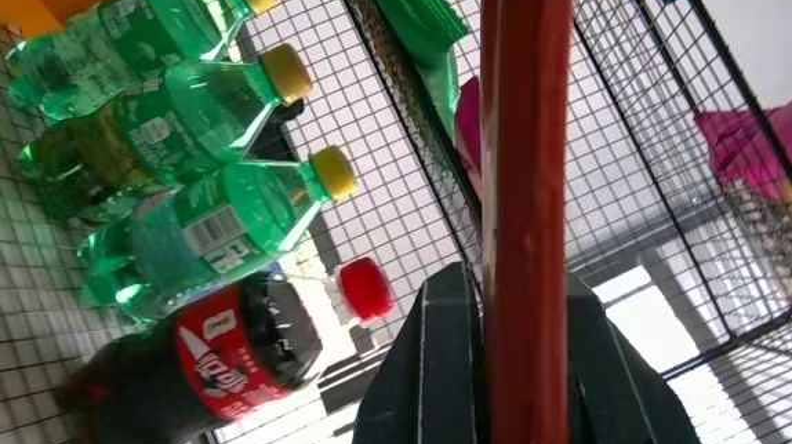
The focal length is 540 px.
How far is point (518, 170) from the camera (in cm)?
5.4
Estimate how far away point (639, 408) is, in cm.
6.5
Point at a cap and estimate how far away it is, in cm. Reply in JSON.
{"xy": [286, 71], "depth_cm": 30.3}
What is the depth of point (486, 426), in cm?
6.4
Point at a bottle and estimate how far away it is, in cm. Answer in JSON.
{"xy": [195, 119], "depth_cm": 28.0}
